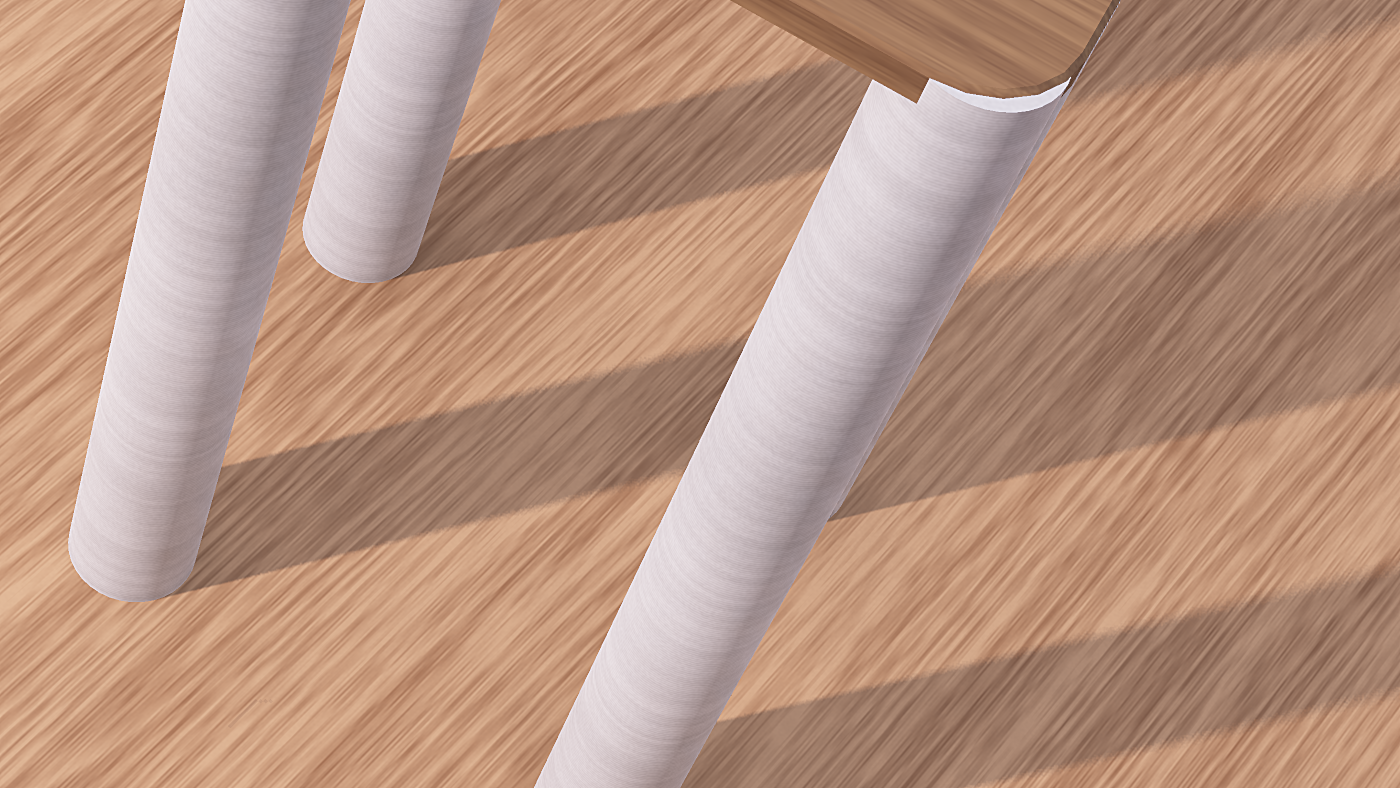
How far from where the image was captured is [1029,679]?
2.462 feet

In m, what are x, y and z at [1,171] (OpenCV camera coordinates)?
(-0.150, -0.048, 0.754)

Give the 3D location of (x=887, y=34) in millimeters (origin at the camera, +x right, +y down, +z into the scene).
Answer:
(27, -51, 502)

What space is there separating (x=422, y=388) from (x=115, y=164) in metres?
0.084

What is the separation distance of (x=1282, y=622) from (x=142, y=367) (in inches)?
10.73

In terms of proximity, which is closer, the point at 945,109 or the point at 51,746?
the point at 945,109

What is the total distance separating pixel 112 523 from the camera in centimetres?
68.3

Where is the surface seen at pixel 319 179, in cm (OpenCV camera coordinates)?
(-8.1, -4.6, 74.8)

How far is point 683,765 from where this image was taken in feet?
2.193

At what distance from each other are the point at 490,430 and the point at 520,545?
29mm

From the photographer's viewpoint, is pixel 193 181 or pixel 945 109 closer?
pixel 945 109

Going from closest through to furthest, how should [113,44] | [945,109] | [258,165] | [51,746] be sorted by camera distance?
[945,109], [258,165], [51,746], [113,44]

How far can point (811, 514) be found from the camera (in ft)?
1.943

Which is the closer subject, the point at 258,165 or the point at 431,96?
the point at 258,165

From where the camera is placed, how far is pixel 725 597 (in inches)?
24.11

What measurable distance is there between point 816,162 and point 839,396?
25.9 cm

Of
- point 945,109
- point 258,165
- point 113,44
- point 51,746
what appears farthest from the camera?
point 113,44

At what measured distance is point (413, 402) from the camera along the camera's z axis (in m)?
0.749

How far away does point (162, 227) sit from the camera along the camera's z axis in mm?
608

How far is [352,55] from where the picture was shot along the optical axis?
0.717 m

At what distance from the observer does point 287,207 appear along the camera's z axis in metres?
0.607

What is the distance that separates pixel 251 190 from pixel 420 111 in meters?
0.124

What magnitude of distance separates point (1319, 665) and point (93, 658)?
267 mm
